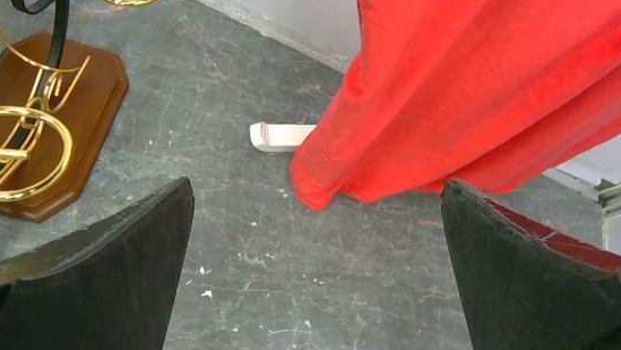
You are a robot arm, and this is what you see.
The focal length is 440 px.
Is the gripper more to the left than the red cloth at (520, 22) is?
yes
How much approach distance remains between the fingertips and the red cloth at (520, 22) in inches?
about 7.1in
